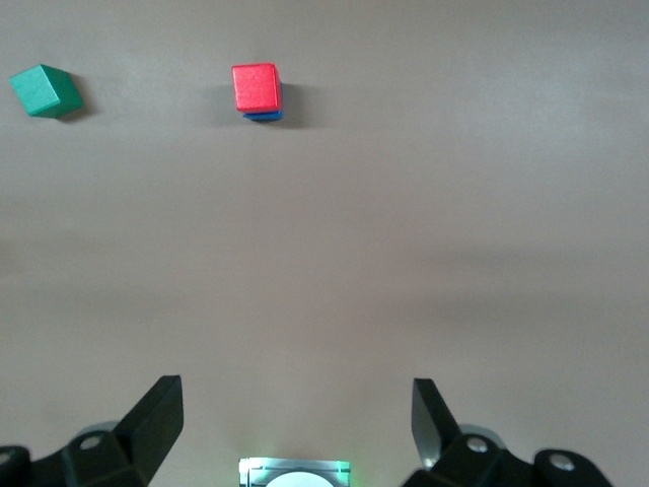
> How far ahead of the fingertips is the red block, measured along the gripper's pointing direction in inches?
12.4 inches
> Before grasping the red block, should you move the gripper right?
No
